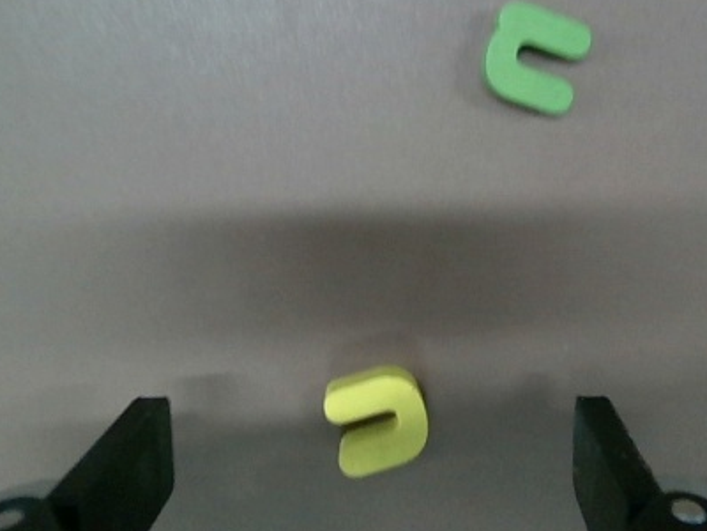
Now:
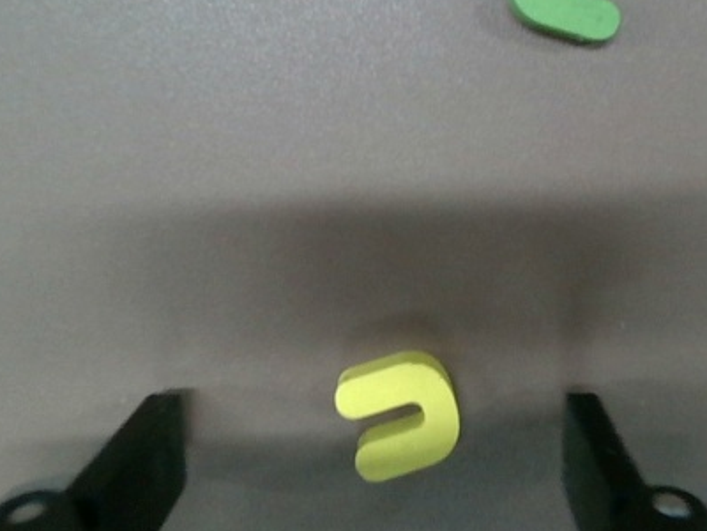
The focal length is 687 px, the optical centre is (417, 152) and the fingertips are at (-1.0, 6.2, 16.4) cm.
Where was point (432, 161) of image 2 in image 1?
[412, 204]
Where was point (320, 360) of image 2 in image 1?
[307, 356]
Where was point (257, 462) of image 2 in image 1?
[246, 449]
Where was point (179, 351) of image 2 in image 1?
[174, 347]
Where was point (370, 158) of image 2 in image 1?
[359, 200]
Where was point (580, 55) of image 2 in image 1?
[540, 124]
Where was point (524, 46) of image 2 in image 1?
[493, 115]
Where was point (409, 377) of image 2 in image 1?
[386, 388]
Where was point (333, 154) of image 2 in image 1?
[326, 197]
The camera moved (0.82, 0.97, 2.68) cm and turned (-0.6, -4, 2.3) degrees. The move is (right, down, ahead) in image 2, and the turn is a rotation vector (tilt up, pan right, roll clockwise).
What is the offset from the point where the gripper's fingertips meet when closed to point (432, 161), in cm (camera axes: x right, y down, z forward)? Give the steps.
Same point in image 1: (412, 204)
Lens distortion: small
Without the rotation = (412, 204) rotated by (0.6, 4, -2.3) degrees = (462, 196)
Parallax in y = 196 - 161 = 35 px
Pixels from centre = 196 - 152 = 44 px
Depth = (focal length * move down - pixels from centre * move ahead) / parallax = (687 * 0.97 - 44 * 2.68) / 35 = (666.39 - 117.92) / 35 = 548.47 / 35 = 15.7 cm
Right of the camera = (x - centre x) * depth / focal length = (432 - 417) * 15.7 / 687 = 0.3 cm
Down from the camera = (y - centre y) * depth / focal length = (161 - 152) * 15.7 / 687 = 0.2 cm
From the fingertips = (right, down, depth) - fingertips = (0.3, 0.2, 15.7) - (-1.0, 6.2, 16.4) = (1.3, -6.0, -0.7) cm
Between the fingers? no
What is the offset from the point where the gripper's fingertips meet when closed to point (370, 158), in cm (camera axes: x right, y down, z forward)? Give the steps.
Same point in image 1: (359, 200)
Lens distortion: small
Without the rotation = (359, 200) rotated by (0.6, 4, -2.3) degrees = (409, 194)
Parallax in x = 409 - 370 = 39 px
Pixels from centre = 409 - 417 = -8 px
Depth = (focal length * move right - pixels from centre * move ahead) / parallax = (687 * 0.82 - (-8) * 2.68) / 39 = (563.34 - (-21.44)) / 39 = 584.78 / 39 = 15.0 cm
Right of the camera = (x - centre x) * depth / focal length = (370 - 417) * 15.0 / 687 = -1.0 cm
Down from the camera = (y - centre y) * depth / focal length = (158 - 152) * 15.0 / 687 = 0.1 cm
From the fingertips = (right, down, depth) - fingertips = (-1.0, 0.1, 15.0) - (-1.0, 6.2, 16.4) = (0.0, -6.1, -1.4) cm
Between the fingers? no
